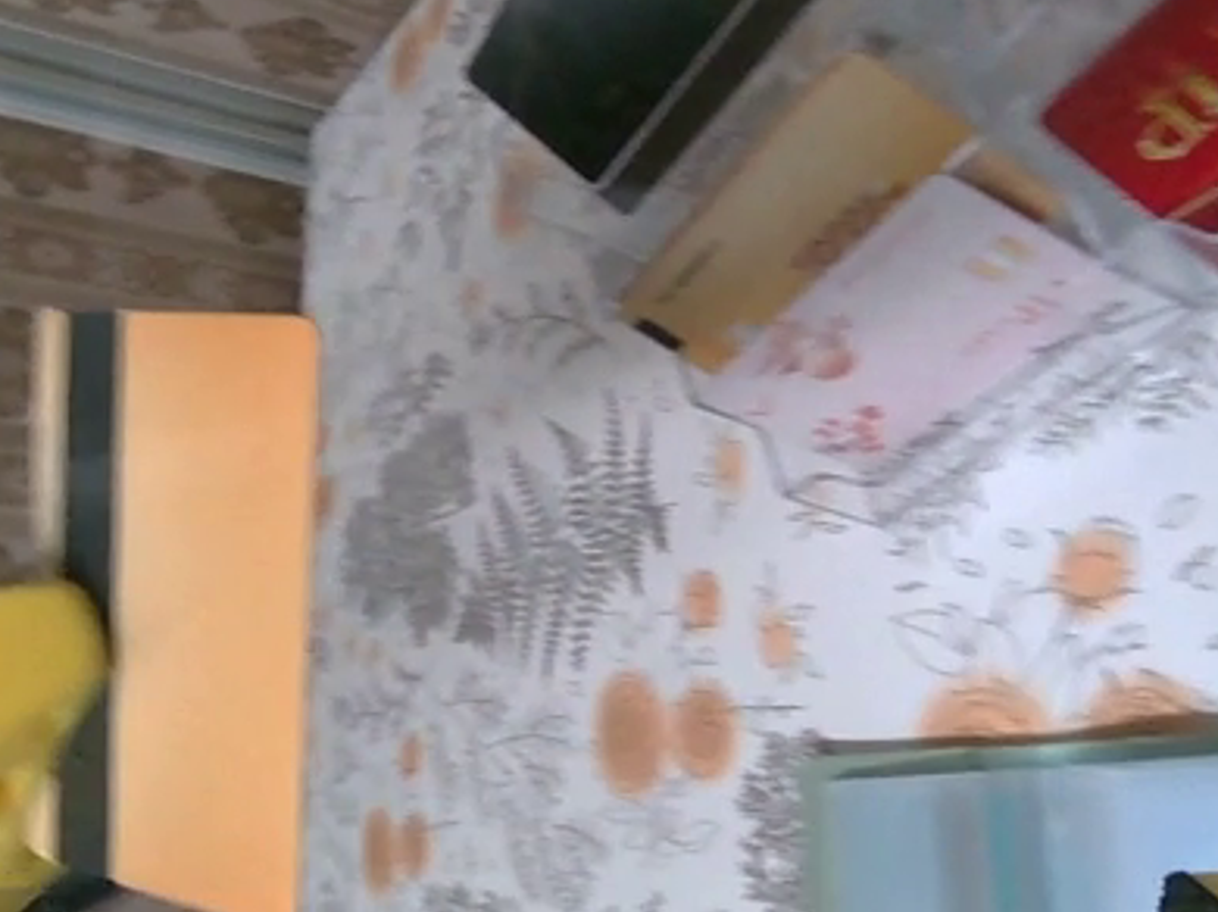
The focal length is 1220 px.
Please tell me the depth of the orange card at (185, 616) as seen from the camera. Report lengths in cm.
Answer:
17.3 centimeters.
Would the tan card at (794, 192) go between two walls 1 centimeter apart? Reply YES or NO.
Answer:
NO.
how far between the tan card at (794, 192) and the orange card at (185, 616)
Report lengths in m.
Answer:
0.154 meters.
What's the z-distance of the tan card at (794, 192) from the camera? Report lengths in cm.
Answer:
25.8 centimeters.
